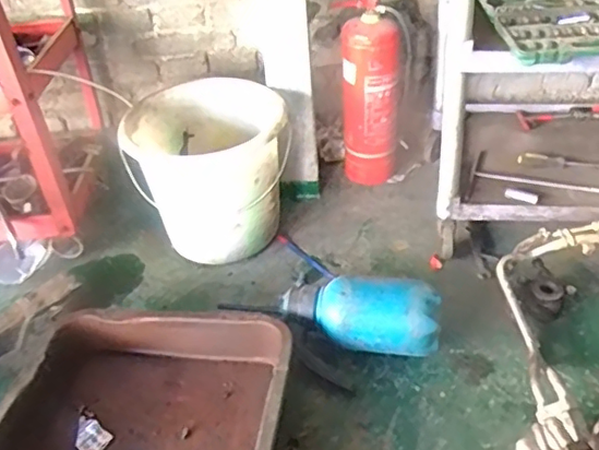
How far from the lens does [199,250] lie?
4.338 ft

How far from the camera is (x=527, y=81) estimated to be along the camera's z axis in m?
1.562

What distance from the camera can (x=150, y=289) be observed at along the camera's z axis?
1281 millimetres

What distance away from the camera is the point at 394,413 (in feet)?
3.385

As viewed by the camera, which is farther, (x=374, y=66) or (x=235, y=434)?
(x=374, y=66)

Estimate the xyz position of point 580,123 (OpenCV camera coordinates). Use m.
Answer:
(0.658, -0.236, 1.421)

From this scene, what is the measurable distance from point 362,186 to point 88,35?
726mm

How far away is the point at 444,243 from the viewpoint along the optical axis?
127.0 cm

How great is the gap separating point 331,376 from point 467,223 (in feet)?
1.463

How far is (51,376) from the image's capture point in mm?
1090

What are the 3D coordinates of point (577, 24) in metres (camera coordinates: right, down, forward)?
(0.480, -0.345, 1.040)

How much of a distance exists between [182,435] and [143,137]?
0.595 metres

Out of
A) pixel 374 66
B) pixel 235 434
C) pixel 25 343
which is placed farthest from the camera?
pixel 374 66

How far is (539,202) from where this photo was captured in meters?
1.243

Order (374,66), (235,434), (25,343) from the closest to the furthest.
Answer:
(235,434) → (25,343) → (374,66)

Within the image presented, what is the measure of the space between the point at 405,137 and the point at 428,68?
0.583 feet

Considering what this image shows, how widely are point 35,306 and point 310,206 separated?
639 mm

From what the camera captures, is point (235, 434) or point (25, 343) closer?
point (235, 434)

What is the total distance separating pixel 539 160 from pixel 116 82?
99.4 centimetres

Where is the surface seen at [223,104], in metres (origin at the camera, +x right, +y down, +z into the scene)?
(-0.168, -0.265, 1.358)

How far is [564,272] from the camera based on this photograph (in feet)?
3.948

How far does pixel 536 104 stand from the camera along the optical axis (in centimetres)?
153.2
